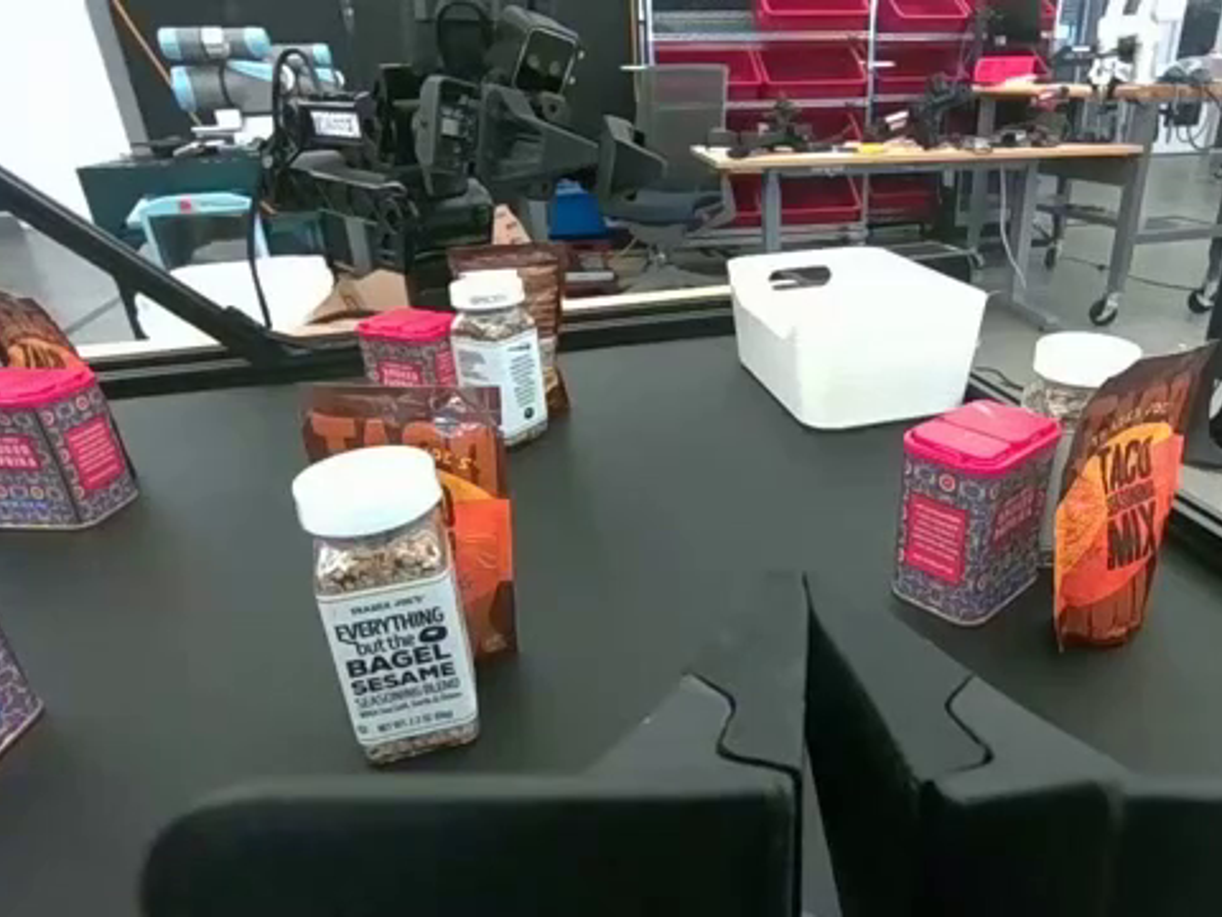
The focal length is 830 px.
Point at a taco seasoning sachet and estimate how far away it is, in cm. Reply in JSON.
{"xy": [1118, 475], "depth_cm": 32.7}
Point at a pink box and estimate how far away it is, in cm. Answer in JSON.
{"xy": [978, 462], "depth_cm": 33.2}
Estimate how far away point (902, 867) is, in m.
0.06
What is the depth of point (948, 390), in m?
0.58
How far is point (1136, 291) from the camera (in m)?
4.02
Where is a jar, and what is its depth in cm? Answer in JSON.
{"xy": [367, 495], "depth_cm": 26.5}
